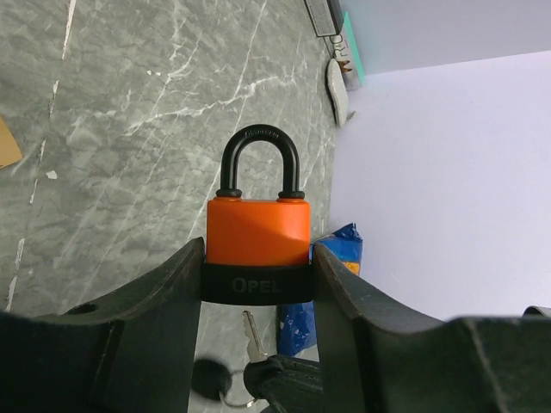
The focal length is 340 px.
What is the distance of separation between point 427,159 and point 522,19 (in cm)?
29.0

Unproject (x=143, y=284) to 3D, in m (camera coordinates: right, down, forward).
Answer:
(-0.036, 0.021, 0.093)

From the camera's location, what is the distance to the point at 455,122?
706 mm

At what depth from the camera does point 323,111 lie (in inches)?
27.08

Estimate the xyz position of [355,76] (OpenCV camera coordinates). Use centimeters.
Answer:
(18.7, -30.4, 76.9)

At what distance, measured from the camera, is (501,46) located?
0.670 meters

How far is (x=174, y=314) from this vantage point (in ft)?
0.306

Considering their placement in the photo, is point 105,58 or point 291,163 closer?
point 291,163

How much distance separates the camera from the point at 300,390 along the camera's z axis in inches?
6.37

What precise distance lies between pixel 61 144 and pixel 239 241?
0.537ft

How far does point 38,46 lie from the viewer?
20.5 centimetres

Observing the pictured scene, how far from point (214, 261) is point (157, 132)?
0.200m

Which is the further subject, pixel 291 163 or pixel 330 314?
pixel 291 163

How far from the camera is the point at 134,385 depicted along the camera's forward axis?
6.9 cm

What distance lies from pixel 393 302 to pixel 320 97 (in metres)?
0.643

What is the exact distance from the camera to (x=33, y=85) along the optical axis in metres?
0.202

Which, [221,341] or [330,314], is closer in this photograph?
[330,314]

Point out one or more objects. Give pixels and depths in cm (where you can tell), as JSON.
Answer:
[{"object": "orange padlock", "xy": [258, 231], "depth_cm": 12.9}, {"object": "key blade", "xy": [251, 328]}]
